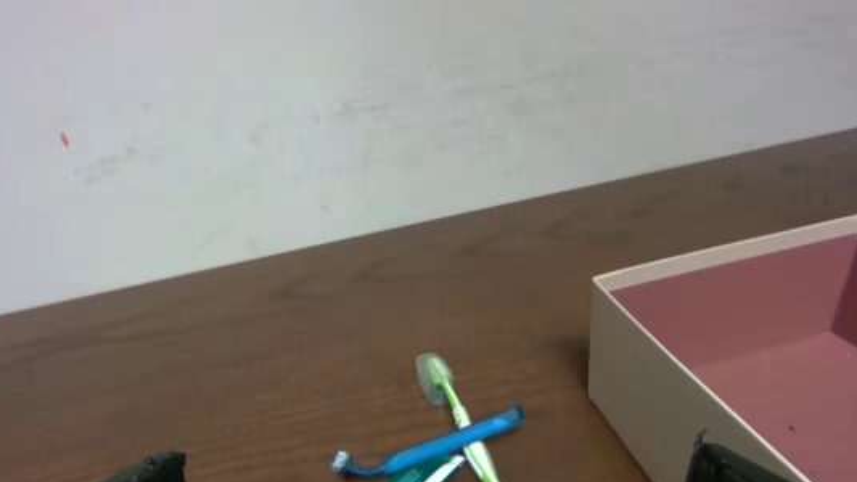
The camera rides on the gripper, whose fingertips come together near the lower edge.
1. Estimate the distance between the fingertips and the toothbrush @ [434, 375]. Report lengths in centimeters.
27.2 centimetres
